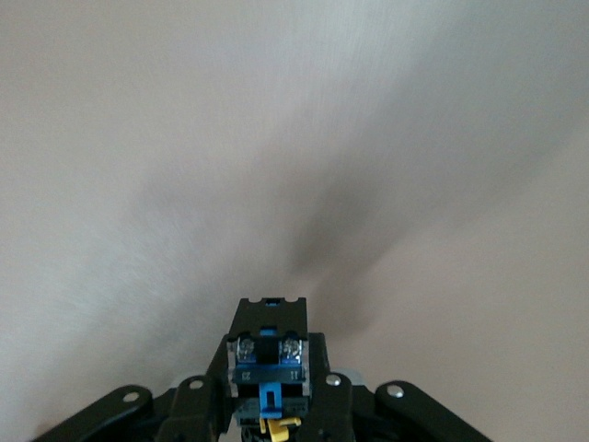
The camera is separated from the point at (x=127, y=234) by 21 cm.
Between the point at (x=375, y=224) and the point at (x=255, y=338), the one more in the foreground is the point at (x=255, y=338).
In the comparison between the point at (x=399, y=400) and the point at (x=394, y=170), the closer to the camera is the point at (x=399, y=400).
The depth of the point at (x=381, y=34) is 18 cm.
